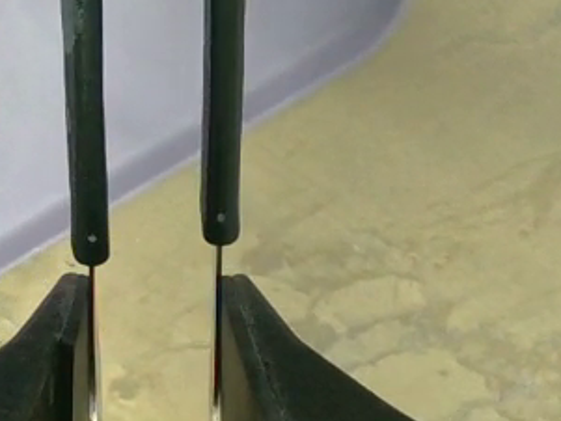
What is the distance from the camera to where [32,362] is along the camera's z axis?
0.313 feet

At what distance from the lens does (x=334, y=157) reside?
28.8 cm

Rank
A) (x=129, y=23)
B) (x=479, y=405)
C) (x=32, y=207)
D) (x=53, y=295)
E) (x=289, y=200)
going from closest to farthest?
1. (x=53, y=295)
2. (x=129, y=23)
3. (x=32, y=207)
4. (x=289, y=200)
5. (x=479, y=405)

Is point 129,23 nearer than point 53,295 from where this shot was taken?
No

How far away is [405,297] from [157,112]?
5.15 inches

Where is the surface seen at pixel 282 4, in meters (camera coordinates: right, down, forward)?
(0.000, -0.063, 0.249)

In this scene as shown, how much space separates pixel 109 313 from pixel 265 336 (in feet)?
0.68

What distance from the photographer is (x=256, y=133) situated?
0.28 m

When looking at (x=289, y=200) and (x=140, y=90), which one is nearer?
(x=140, y=90)

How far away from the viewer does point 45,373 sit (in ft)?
0.30

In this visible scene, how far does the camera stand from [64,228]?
0.27m

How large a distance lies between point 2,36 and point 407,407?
0.24 meters

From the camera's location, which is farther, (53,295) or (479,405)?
(479,405)

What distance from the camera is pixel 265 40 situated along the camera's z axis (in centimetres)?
25.4

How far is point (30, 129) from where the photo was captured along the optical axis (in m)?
0.25

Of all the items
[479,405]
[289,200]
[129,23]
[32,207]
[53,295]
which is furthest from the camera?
[479,405]

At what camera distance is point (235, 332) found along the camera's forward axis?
113mm

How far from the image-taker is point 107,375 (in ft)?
1.06

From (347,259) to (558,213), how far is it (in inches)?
3.21

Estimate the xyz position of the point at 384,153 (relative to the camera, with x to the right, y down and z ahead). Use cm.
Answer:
(3.5, -2.0, 29.2)

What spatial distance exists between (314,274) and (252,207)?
41 mm

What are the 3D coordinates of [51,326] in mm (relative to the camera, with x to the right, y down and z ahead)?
(-32, 16, 109)

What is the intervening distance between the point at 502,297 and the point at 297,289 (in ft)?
0.28
